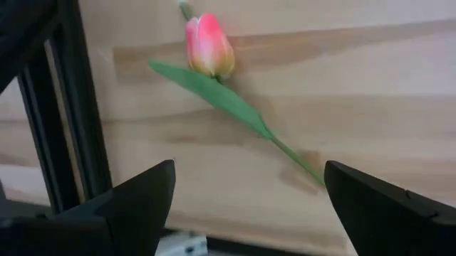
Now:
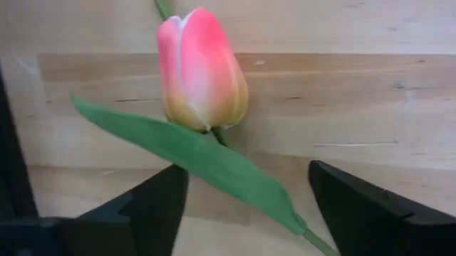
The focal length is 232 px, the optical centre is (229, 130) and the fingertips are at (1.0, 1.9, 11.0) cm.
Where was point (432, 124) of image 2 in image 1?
[339, 68]
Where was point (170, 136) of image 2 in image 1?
[192, 78]
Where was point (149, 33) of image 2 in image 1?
[178, 29]
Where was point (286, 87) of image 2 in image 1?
[259, 54]
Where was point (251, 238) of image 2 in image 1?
[245, 156]
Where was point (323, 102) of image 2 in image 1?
[280, 61]
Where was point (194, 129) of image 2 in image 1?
[205, 74]
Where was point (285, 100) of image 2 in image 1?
[259, 62]
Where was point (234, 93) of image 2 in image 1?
[225, 54]
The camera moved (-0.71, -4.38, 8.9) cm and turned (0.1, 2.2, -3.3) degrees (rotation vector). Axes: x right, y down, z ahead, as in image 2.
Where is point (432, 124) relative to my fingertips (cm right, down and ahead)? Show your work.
Same point in image 1: (339, 68)
Lens distortion: small
Without the rotation = (339, 68) rotated by (-0.1, -2.2, 3.3) degrees = (332, 76)
Disparity in x = 332 - 432 = -100 px
Pixels from centre = 332 - 229 = 103 px
Depth = (focal length * move right - pixels from centre * move ahead) / disparity = (232 * (-0.71) - 103 * 8.9) / (-100) = (-164.72 - 916.7) / (-100) = -1081.42 / (-100) = 10.8 cm
Right of the camera ~ 9.6 cm
Down from the camera ~ -0.3 cm
Offset = (right, down, depth) - fingertips = (9.6, -0.3, 10.8) - (1.0, 1.9, 11.0) = (8.6, -2.2, -0.2) cm
If I closed now, would that point be between the fingertips? no
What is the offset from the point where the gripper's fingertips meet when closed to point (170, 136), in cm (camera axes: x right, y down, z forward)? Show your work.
Same point in image 1: (192, 78)
Lens distortion: small
Without the rotation = (192, 78) rotated by (-0.1, -2.2, 3.3) degrees = (186, 76)
Disparity in y = 76 - 136 = -60 px
Pixels from centre = 76 - 130 = -54 px
Depth = (focal length * move down - pixels from centre * move ahead) / disparity = (232 * (-4.38) - (-54) * 8.9) / (-60) = (-1016.16 - (-480.6)) / (-60) = -535.56 / (-60) = 8.9 cm
Right of the camera = (x - centre x) * depth / focal length = (170 - 229) * 8.9 / 232 = -2.3 cm
Down from the camera = (y - centre y) * depth / focal length = (136 - 130) * 8.9 / 232 = 0.2 cm
Offset = (right, down, depth) - fingertips = (-2.3, 0.2, 8.9) - (1.0, 1.9, 11.0) = (-3.3, -1.7, -2.1) cm
If I closed now, would that point be between the fingertips? no
